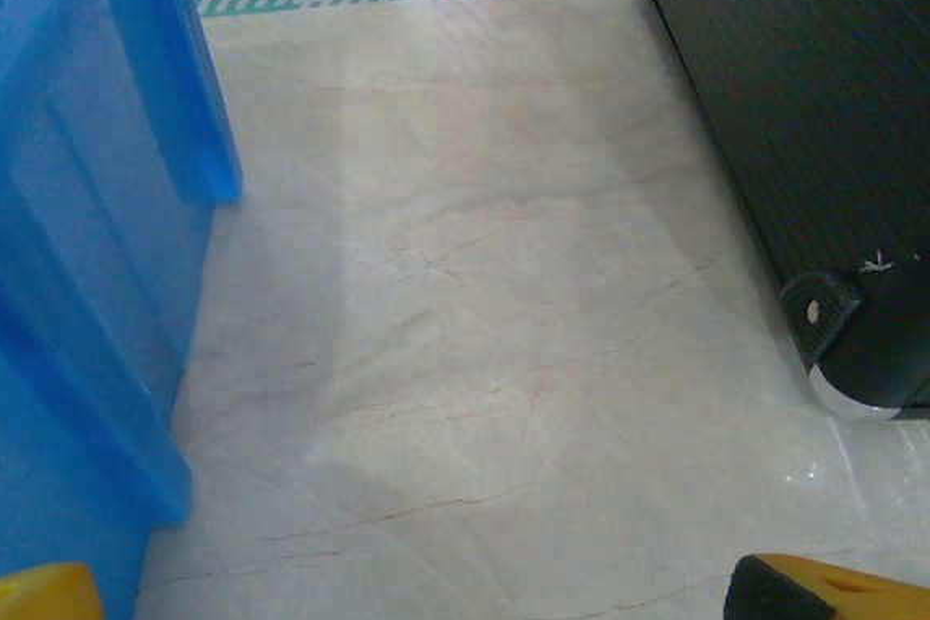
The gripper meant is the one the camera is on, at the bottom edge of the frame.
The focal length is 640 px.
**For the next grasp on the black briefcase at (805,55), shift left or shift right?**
Right.

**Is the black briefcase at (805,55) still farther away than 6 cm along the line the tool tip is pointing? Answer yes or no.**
Yes.

